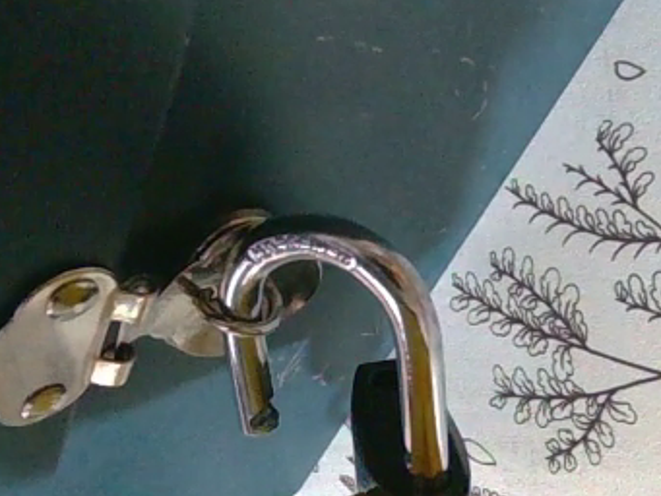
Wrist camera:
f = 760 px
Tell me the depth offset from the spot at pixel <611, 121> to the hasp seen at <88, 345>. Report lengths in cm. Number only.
-2

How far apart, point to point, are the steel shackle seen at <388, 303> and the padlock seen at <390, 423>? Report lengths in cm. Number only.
2

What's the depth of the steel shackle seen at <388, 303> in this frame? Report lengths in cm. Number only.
8

